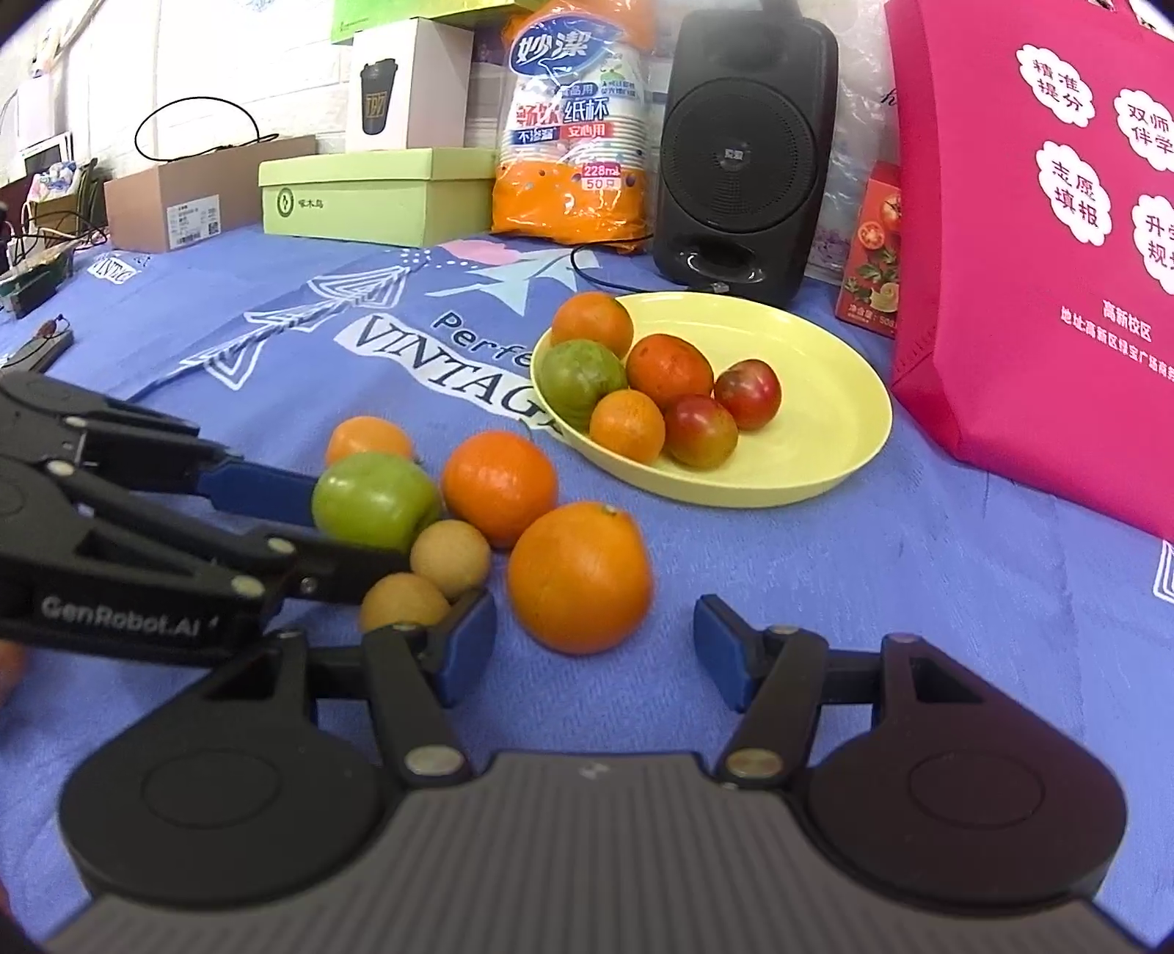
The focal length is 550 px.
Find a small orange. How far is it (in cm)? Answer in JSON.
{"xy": [625, 422], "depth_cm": 21.5}
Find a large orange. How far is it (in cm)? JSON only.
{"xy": [577, 574], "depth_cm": 14.1}
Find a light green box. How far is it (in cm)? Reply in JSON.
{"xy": [393, 197], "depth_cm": 42.7}
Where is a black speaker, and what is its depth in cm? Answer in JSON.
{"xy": [756, 78], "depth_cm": 29.8}
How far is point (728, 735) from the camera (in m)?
0.133
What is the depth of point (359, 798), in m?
0.047
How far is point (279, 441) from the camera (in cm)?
21.9
